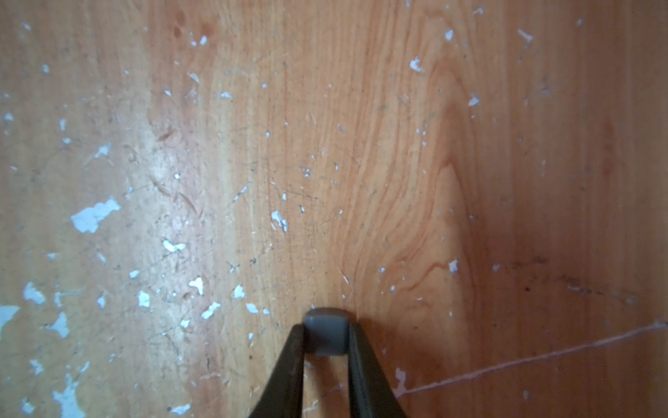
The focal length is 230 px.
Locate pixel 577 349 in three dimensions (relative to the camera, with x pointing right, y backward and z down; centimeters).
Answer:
(11.2, -10.5, 6.1)

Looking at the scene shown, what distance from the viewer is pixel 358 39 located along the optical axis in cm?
9.8

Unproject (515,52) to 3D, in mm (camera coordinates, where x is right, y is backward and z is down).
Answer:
(80, -100, -61)

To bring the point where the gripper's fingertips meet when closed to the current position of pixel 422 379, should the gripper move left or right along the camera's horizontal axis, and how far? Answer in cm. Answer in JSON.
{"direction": "right", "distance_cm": 4.2}

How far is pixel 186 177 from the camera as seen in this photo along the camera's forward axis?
0.323ft

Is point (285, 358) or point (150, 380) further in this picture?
point (150, 380)

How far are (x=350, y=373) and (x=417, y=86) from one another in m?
0.108

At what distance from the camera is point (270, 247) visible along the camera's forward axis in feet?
0.329

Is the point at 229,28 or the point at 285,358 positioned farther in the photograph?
the point at 229,28

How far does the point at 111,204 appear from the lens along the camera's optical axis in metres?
0.098

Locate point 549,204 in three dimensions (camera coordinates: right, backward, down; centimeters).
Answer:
(9.7, -10.2, 0.0)

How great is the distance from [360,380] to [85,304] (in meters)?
0.117

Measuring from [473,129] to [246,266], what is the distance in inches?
4.40

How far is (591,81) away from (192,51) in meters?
0.170

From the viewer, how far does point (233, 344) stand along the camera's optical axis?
0.101 m

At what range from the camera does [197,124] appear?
0.098 m

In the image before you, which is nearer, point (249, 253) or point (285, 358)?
point (285, 358)

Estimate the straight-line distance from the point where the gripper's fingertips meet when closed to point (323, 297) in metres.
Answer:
0.015

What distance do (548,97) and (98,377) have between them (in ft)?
0.735

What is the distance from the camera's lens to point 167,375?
101 mm

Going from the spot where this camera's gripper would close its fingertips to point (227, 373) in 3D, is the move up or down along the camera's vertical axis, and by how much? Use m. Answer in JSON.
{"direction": "down", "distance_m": 0.017}

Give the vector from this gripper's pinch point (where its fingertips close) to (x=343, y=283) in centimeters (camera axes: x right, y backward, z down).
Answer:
(0.6, -0.6, -1.9)

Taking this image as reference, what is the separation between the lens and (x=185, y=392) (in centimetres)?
10.2

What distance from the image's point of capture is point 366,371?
0.232 ft

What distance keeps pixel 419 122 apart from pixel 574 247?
0.086 m
